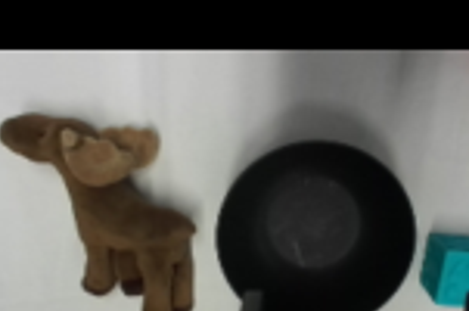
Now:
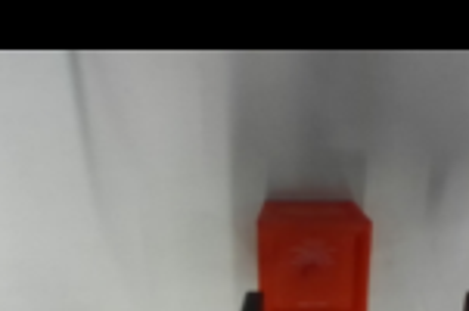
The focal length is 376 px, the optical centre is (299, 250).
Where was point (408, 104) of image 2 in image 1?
out of view
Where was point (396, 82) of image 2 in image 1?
out of view
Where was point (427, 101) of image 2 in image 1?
out of view
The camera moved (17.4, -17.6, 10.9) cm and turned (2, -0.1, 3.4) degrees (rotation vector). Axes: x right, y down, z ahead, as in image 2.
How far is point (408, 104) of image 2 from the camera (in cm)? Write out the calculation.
In image 1: out of view, so can't triangulate
Depth ≈ 20.6 cm
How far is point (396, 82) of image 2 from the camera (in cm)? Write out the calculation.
In image 1: out of view, so can't triangulate
Depth ≈ 20.3 cm
